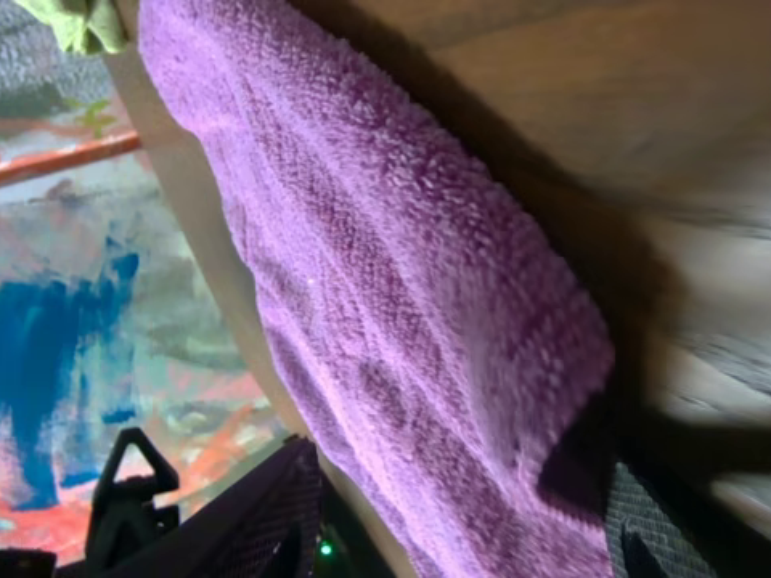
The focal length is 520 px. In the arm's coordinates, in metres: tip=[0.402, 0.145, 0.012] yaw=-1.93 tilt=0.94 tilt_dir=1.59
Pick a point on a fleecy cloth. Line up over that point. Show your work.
Fleecy cloth: at (434, 323)
Spot straight below the gripper: (554, 405)
Offset right in the image ≈ -0.020 m
Offset up in the image ≈ 0.018 m
Image right, in the arm's axes = (cos(yaw), sin(yaw)) = (cos(-1.93), sin(-1.93)) = (-0.352, -0.936)
Image up, in the arm's axes = (-sin(yaw), cos(yaw)) = (0.936, -0.352)
Move = offset right · image right + offset up · image up = -0.020 · (-0.352, -0.936) + 0.018 · (0.936, -0.352) = (0.024, 0.012) m
Goal = tip + move = (0.402, 0.145) + (0.024, 0.012) = (0.426, 0.157) m
Length of the move = √(0.024² + 0.012²) = 0.027 m
Lined up to begin with (within 0.02 m)? 0.027 ≥ 0.02, so no
